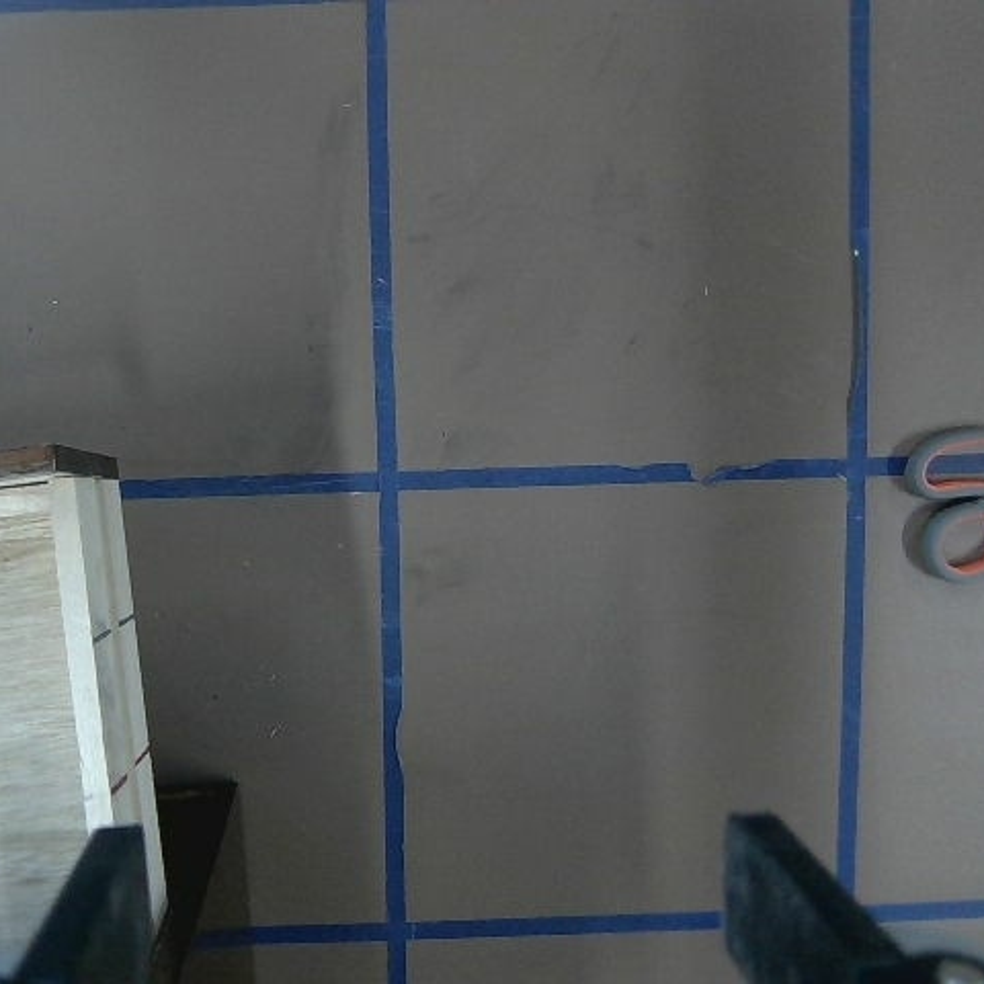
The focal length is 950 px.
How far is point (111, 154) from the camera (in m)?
0.466
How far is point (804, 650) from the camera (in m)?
0.492
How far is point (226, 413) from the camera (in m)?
0.478
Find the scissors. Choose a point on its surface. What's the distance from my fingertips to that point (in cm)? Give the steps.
Where the fingertips would meet: pixel (429, 838), depth ≈ 16.0 cm
Scissors: pixel (980, 501), depth ≈ 48.2 cm
Ahead = object depth − fingertip depth = 48.2 − 16.0 = 32.2 cm
Right of the fingertips ≈ 30.4 cm
Down from the fingertips ≈ -5.5 cm
Total distance = √(ahead² + right² + down²) = √(32.2² + 30.4² + (-5.5)²) = 44.6 cm
